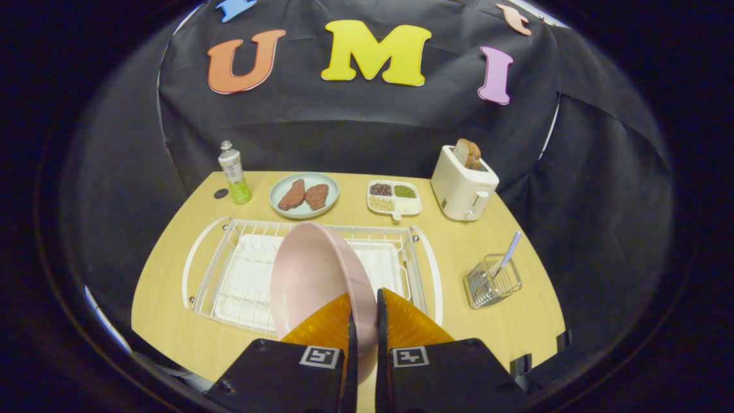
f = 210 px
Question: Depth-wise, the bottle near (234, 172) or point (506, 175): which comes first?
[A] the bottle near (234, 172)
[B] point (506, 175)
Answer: A

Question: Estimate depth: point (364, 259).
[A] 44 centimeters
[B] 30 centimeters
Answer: A

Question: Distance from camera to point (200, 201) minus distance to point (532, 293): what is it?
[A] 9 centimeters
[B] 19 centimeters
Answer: B

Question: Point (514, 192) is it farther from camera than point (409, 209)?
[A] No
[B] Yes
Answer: B

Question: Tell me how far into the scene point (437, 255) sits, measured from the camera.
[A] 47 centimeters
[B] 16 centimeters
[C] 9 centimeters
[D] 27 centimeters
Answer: A

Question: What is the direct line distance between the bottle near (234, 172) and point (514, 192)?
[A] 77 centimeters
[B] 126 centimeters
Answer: B

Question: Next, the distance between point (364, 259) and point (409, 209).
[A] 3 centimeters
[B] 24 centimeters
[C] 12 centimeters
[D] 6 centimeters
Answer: B

